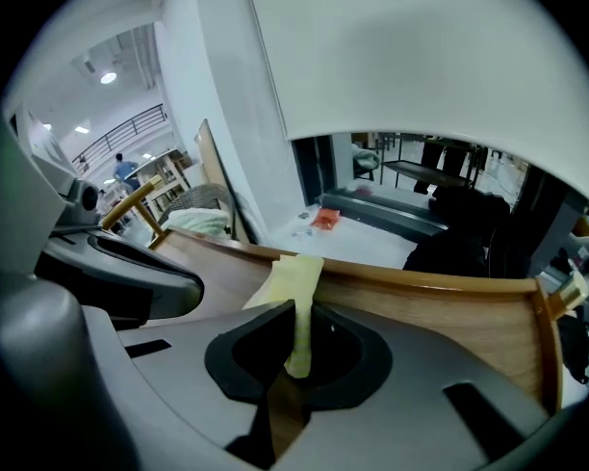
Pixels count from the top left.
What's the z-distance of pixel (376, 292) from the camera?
~0.100 metres
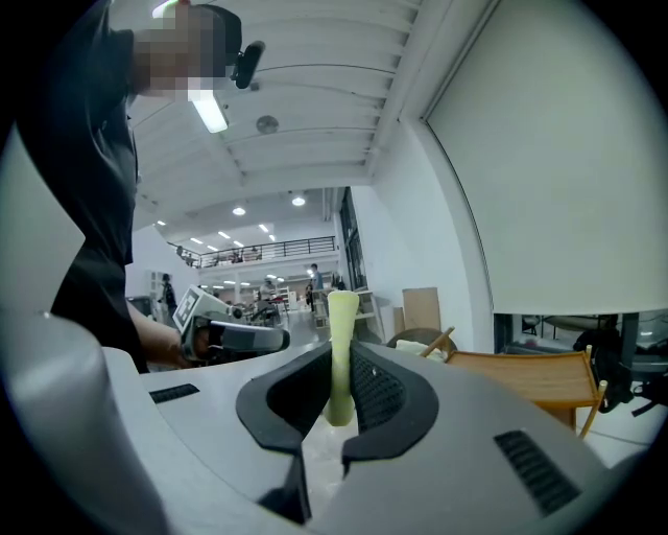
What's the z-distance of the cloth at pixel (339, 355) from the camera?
~0.097 metres
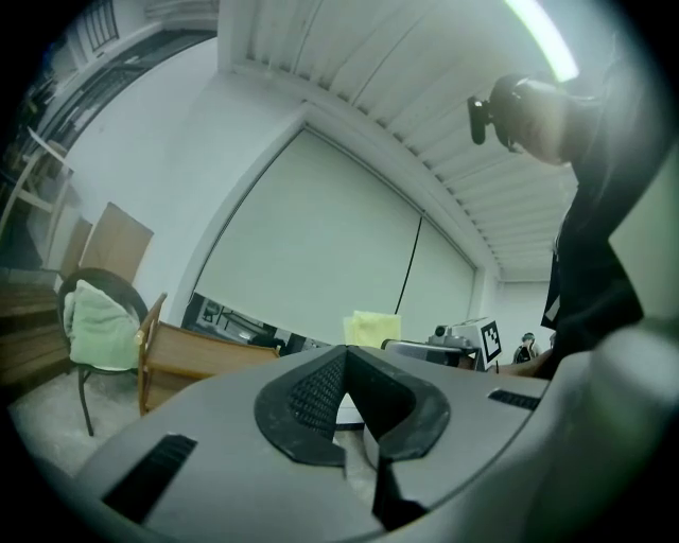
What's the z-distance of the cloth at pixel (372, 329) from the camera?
~0.185 metres
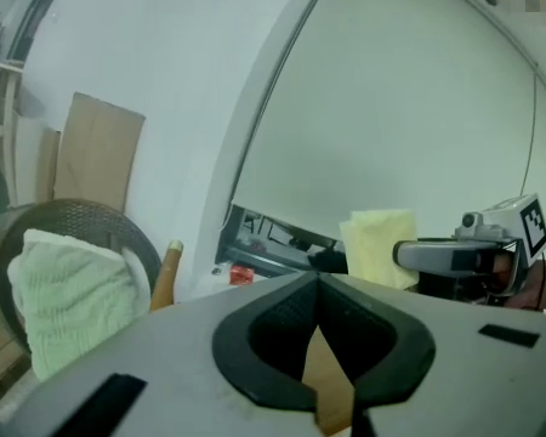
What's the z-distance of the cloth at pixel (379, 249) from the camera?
~0.153 metres
